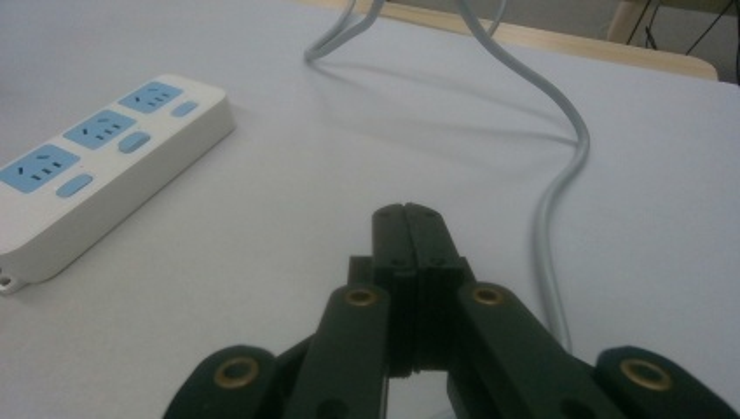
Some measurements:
[INFO] camera range to the spot at column 618, row 77: 33.8 cm
[INFO] the spot at column 339, row 227 depth value: 23.1 cm
[INFO] the spot at column 540, row 119 z-depth: 29.8 cm
[INFO] measured depth of the spot at column 276, row 82: 33.8 cm
[INFO] camera range to the spot at column 89, row 105: 32.0 cm
